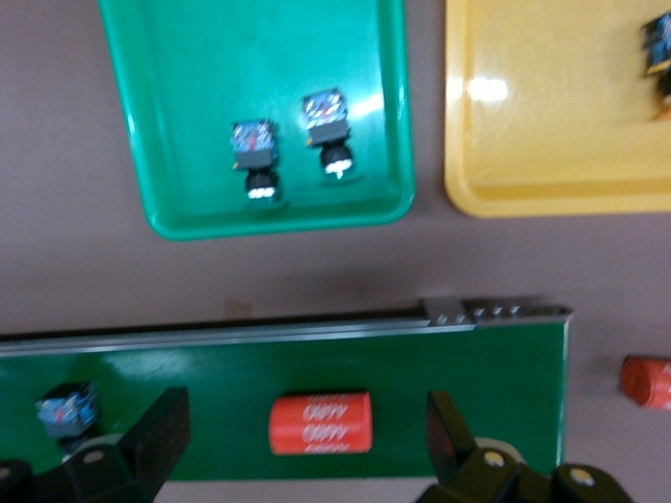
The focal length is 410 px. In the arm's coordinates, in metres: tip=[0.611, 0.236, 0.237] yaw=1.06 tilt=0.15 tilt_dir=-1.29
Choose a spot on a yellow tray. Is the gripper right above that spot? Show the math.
Yellow tray: pixel (556, 131)
Where the gripper would land: (351, 259)
Error right in the image ≈ 0.180 m
Error up in the image ≈ 0.119 m
Image right, in the arm's axes = (cos(yaw), sin(yaw)) = (cos(1.06), sin(1.06)) = (0.489, 0.872)
Image up, in the arm's axes = (-sin(yaw), cos(yaw)) = (-0.872, 0.489)
Move = error right × image right + error up × image up = 0.180 × (0.489, 0.872) + 0.119 × (-0.872, 0.489) = (-0.016, 0.215) m
Goal = tip + move = (0.611, 0.236) + (-0.016, 0.215) = (0.595, 0.451) m
Distance to move = √((-0.016)² + 0.215²) = 0.216 m
Lined up (within 0.02 m)? 0.216 ≥ 0.02, so no
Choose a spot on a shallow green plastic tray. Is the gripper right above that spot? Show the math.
Shallow green plastic tray: pixel (203, 65)
Where the gripper would land: (351, 259)
Error right in the image ≈ -0.133 m
Error up in the image ≈ 0.180 m
Image right, in the arm's axes = (cos(yaw), sin(yaw)) = (cos(1.06), sin(1.06)) = (0.489, 0.872)
Image up, in the arm's axes = (-sin(yaw), cos(yaw)) = (-0.872, 0.489)
Move = error right × image right + error up × image up = -0.133 × (0.489, 0.872) + 0.180 × (-0.872, 0.489) = (-0.222, -0.028) m
Goal = tip + move = (0.611, 0.236) + (-0.222, -0.028) = (0.389, 0.208) m
Distance to move = √((-0.222)² + (-0.028)²) = 0.224 m
Lined up (within 0.02 m)? 0.224 ≥ 0.02, so no
